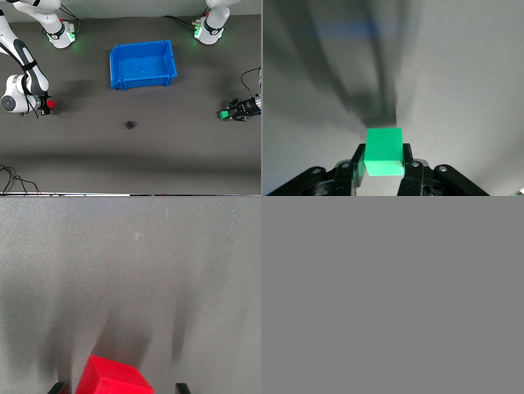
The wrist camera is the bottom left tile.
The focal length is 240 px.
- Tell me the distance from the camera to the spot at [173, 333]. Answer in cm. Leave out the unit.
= 17.1
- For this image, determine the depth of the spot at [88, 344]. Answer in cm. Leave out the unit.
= 15.2
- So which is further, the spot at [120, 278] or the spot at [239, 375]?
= spot at [239, 375]
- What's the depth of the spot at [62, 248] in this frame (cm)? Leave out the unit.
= 14.2
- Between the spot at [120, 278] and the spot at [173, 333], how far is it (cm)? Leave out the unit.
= 5.7
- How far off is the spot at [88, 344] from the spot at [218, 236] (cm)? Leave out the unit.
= 12.0
